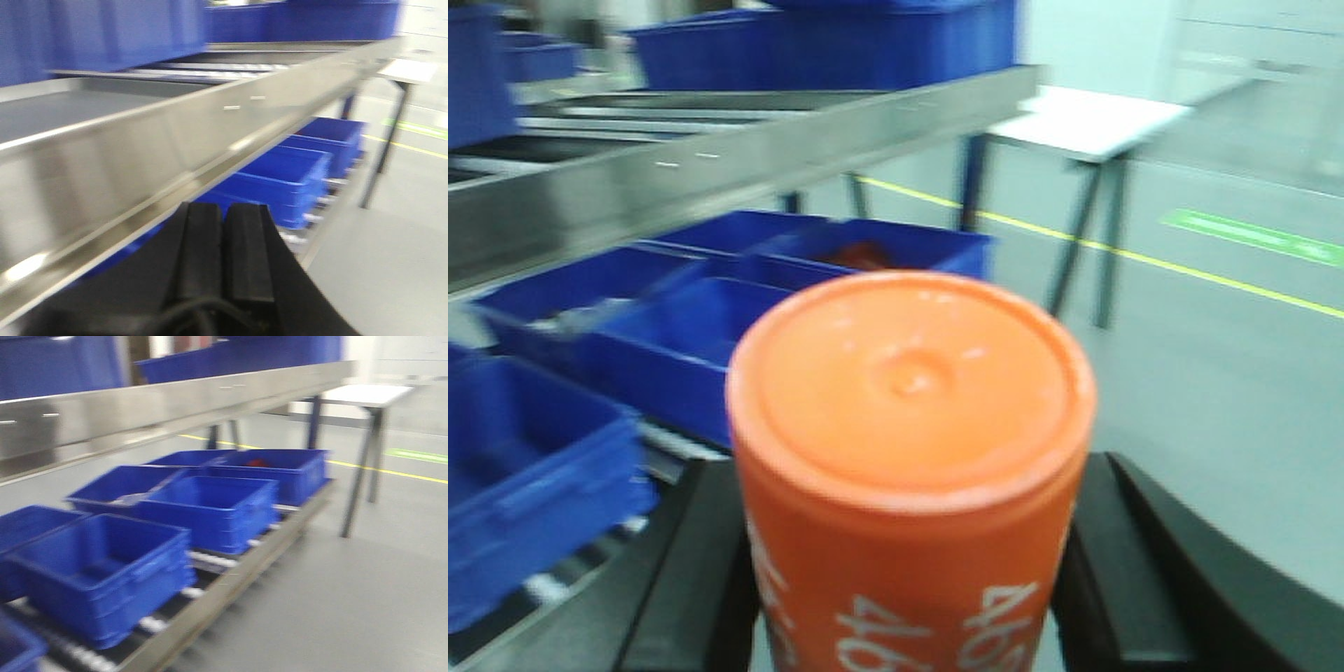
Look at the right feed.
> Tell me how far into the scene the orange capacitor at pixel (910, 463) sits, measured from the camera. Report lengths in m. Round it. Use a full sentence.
The orange capacitor at pixel (910, 463) appears at a camera distance of 0.08 m.
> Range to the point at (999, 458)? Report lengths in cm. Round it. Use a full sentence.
The point at (999, 458) sits 8 cm from the camera.
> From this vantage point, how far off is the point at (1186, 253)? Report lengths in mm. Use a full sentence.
The depth of the point at (1186, 253) is 2996 mm.
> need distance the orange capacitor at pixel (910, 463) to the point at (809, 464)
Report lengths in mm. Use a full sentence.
The distance of the orange capacitor at pixel (910, 463) from the point at (809, 464) is about 11 mm.
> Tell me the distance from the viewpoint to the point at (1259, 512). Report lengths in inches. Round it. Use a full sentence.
The point at (1259, 512) sits 64 in from the camera.
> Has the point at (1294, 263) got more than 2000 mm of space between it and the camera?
yes
